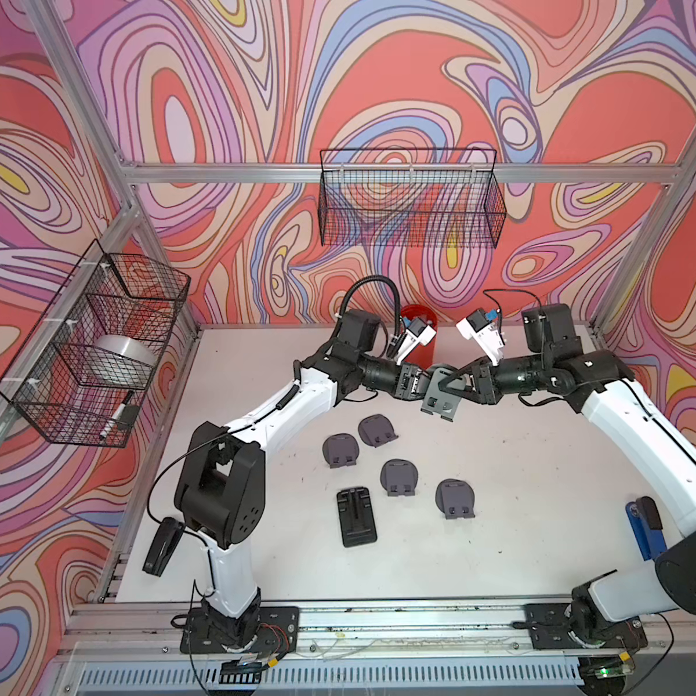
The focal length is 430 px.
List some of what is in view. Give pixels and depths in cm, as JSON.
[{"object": "grey phone stand", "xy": [455, 499], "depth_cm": 89.4}, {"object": "grey phone stand", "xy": [341, 450], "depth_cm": 96.9}, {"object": "silver tape roll", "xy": [113, 361], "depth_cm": 70.8}, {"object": "grey phone stand", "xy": [375, 430], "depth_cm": 99.8}, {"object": "black rectangular phone holder", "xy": [356, 517], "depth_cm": 85.4}, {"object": "grey phone stand", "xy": [399, 478], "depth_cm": 92.4}]
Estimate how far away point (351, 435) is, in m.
1.00
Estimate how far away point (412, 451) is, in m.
0.97
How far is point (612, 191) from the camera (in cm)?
97.0
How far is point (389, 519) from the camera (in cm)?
87.9
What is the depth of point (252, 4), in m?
0.72
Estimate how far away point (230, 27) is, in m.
0.74
